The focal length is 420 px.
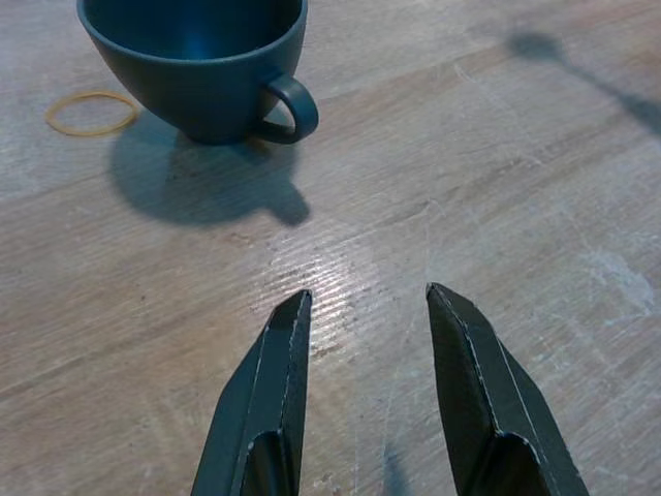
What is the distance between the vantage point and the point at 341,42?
0.275 m

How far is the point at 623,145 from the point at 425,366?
0.186m

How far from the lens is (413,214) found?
20.4 centimetres

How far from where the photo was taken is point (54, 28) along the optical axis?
0.859 feet

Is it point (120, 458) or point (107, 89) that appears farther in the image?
point (107, 89)

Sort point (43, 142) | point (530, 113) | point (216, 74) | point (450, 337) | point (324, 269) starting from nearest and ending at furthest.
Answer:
point (450, 337), point (216, 74), point (324, 269), point (43, 142), point (530, 113)

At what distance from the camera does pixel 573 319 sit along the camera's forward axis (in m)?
0.179

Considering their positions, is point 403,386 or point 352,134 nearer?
point 403,386

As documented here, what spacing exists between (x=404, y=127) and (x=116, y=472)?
206 millimetres

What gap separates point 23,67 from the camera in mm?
241

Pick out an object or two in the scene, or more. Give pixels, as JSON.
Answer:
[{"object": "yellow rubber band", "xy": [92, 113]}, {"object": "cup", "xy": [195, 57]}]

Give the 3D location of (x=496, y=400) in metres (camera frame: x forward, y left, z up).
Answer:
(0.068, -0.027, -0.025)

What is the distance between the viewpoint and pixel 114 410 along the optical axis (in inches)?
5.88

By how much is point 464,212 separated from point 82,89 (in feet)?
0.723

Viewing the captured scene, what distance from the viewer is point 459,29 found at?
0.296 m

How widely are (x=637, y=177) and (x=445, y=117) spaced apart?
0.358ft

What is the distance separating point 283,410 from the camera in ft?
0.222

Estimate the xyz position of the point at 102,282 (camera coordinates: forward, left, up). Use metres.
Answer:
(0.174, 0.096, -0.015)
